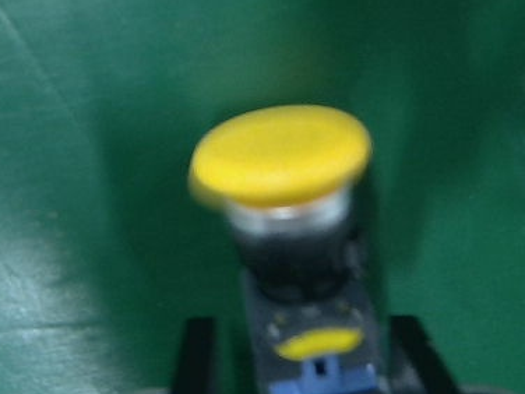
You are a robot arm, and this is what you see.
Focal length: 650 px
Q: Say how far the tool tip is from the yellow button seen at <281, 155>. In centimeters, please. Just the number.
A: 5.5
